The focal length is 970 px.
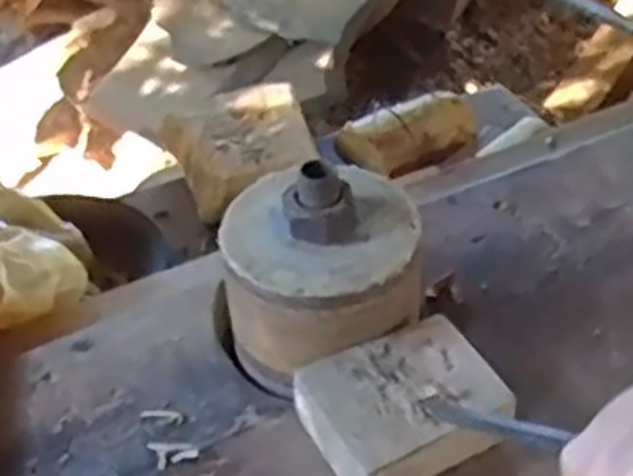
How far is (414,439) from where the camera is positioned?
42.8cm

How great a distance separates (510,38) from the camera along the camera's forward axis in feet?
7.13

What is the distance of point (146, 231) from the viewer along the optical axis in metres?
0.70

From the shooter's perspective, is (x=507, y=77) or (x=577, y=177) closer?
(x=577, y=177)

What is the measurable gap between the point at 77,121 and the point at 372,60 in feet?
2.13

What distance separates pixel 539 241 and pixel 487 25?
5.468ft

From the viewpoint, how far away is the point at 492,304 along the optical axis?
0.54m

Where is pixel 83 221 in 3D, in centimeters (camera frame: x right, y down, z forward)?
(-16.9, -1.2, 70.1)

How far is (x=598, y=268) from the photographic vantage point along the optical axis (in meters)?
0.55

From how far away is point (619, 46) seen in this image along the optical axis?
82.21 inches

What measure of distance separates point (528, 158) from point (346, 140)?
18.0 cm

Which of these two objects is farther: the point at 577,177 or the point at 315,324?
the point at 577,177

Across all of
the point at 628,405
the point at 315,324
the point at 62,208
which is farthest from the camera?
the point at 62,208

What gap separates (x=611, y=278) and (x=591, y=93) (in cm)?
151.6

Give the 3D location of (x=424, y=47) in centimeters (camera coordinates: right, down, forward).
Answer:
(23.6, -41.4, 212.3)

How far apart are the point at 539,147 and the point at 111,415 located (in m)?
0.35

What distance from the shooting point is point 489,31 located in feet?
7.08

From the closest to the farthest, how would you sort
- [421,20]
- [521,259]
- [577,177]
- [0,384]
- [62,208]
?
[0,384] < [521,259] < [577,177] < [62,208] < [421,20]

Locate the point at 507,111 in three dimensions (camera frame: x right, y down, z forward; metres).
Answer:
(0.171, -0.113, 0.870)

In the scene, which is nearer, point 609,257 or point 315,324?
point 315,324

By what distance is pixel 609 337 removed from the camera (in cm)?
51.7

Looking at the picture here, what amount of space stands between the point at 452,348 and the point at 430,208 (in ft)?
0.50

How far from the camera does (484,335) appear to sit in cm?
51.9
